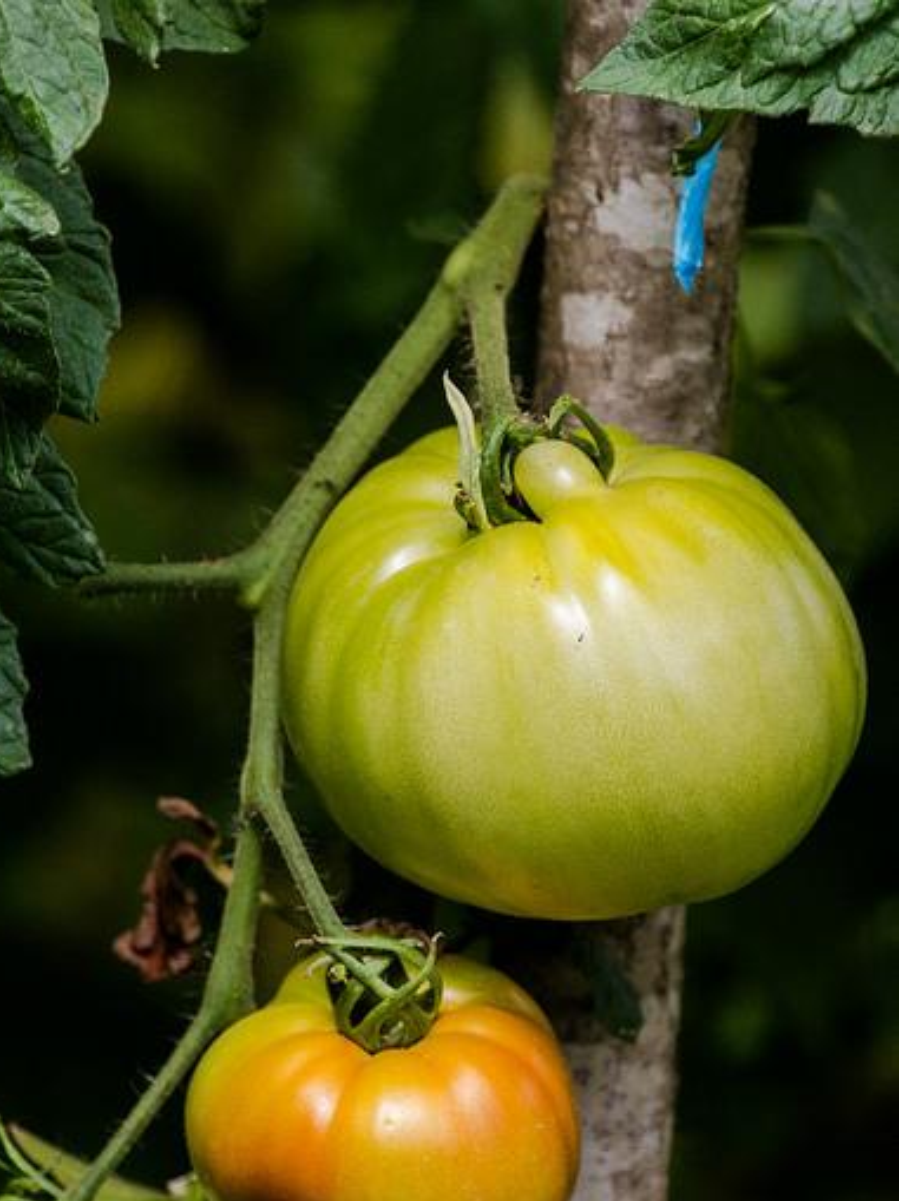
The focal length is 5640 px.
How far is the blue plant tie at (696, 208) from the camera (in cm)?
96.4
